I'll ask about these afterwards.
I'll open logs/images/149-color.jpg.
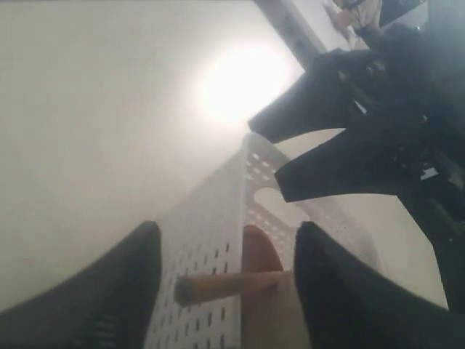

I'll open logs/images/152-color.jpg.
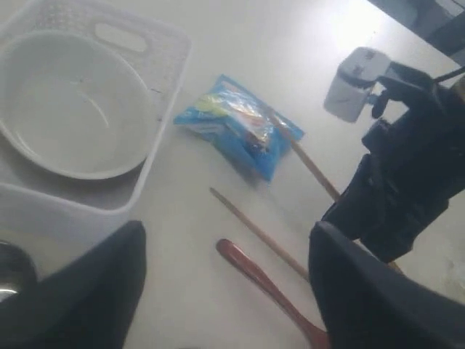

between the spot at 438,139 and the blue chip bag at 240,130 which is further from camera The blue chip bag at 240,130.
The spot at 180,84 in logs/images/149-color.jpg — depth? 0.379 m.
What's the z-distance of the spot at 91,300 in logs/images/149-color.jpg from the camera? 0.068 m.
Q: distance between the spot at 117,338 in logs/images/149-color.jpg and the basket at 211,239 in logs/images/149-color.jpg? 0.081 m.
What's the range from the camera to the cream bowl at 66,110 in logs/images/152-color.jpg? 0.312 m.
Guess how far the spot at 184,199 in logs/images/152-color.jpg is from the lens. 0.362 m.
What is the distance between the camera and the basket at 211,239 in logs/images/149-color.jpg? 0.155 m.
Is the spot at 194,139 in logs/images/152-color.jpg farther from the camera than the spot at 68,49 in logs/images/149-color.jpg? Yes.
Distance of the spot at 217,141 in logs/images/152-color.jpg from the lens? 0.390 m.
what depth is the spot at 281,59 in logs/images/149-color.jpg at 0.715 m.
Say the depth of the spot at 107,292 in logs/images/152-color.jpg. 0.085 m.
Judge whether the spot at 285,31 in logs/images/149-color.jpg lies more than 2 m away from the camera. No.
